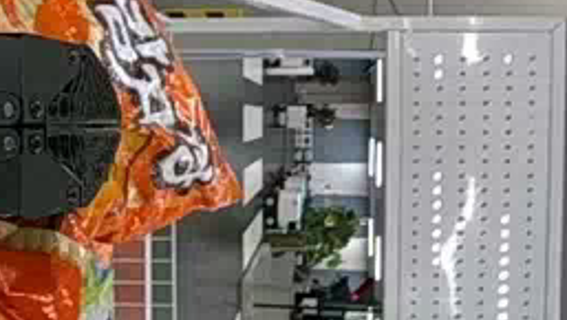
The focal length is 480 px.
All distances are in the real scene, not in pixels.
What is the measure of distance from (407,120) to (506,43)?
0.445 ft

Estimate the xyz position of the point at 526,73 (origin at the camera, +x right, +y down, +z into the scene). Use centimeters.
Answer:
(26.5, -9.4, 51.5)

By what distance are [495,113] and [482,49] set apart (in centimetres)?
7.2

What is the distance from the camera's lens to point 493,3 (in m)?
2.064

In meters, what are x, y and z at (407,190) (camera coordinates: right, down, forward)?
(0.138, 0.034, 0.537)

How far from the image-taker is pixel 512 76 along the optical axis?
0.516 metres

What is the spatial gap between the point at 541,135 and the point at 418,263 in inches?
7.71

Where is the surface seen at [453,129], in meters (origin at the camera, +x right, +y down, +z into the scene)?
(0.188, -0.034, 0.527)

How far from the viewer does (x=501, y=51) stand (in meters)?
0.513

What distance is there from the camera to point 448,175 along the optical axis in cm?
53.3

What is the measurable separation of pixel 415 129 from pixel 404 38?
10.0 centimetres

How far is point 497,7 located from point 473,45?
5.908 ft

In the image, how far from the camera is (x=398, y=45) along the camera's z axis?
518 mm

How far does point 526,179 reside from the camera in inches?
20.85

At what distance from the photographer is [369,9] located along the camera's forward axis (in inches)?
83.59

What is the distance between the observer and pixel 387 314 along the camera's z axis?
21.78 inches

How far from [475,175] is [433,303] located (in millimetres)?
152

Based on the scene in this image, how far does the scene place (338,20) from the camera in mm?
479
